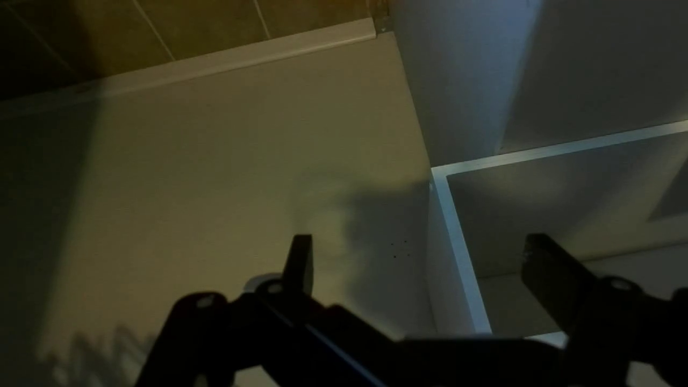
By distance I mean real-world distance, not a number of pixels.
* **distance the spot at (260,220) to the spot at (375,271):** 29.4 cm
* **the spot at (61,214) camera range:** 100.6 cm
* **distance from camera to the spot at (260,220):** 90.2 cm
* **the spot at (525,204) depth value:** 49.9 cm
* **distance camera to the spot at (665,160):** 44.0 cm
